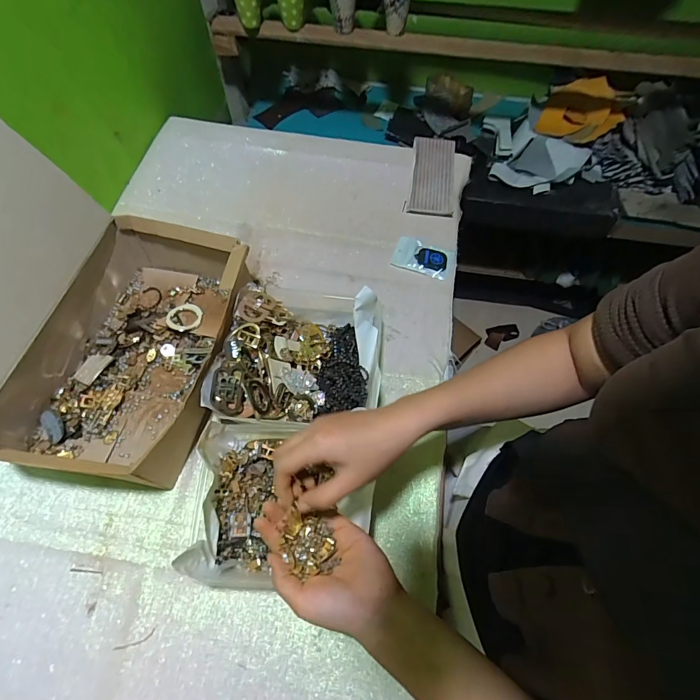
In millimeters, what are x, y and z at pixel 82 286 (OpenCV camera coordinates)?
(-362, -86, 536)

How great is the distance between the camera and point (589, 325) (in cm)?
34.3

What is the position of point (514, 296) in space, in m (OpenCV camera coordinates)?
(0.593, -0.194, 1.422)

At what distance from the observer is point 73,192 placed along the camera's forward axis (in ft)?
1.64

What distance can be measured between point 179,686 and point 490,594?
0.34 metres

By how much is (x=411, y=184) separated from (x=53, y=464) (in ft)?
2.21

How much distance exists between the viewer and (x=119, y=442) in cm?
50.9

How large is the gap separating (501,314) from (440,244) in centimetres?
86.3

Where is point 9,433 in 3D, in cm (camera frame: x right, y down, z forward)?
(-40.1, 9.9, 46.6)

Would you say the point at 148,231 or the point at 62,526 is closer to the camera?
the point at 62,526

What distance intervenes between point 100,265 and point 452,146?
0.63 meters

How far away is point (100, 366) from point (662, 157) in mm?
1136

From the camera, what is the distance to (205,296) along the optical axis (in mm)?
607

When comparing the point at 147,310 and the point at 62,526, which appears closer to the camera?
the point at 62,526

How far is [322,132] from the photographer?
40.55 inches

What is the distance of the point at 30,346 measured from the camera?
1.550 feet

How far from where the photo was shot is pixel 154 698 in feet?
1.32

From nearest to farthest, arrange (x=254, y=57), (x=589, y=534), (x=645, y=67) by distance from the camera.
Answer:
(x=589, y=534)
(x=645, y=67)
(x=254, y=57)

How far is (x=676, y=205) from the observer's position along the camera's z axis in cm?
87.0

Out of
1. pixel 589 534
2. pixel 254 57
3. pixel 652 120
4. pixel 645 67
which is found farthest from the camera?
pixel 254 57

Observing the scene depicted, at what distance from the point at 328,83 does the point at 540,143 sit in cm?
58.0

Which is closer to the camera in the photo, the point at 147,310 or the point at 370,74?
the point at 147,310

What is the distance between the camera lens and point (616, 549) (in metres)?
0.23
